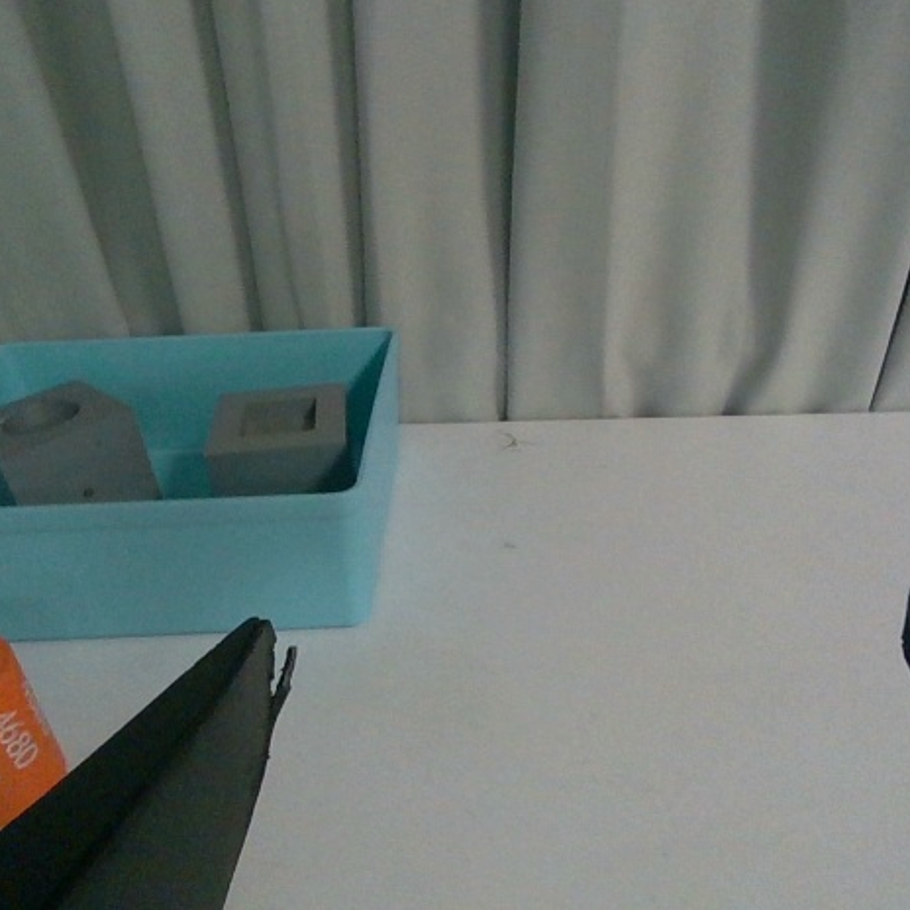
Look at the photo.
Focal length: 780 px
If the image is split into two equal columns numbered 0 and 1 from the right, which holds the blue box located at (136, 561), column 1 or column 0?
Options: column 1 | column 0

column 1

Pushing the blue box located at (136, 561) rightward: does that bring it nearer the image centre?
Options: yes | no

yes

